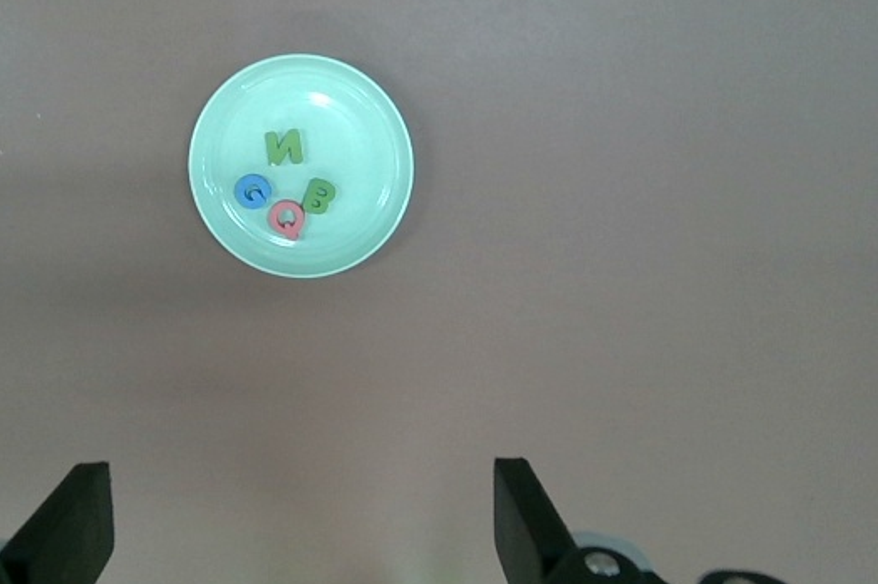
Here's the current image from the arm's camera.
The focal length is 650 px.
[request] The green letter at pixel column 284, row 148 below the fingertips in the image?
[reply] No
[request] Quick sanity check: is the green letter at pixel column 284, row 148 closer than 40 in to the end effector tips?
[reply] Yes
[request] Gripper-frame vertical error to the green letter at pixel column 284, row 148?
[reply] Up 3.5 in
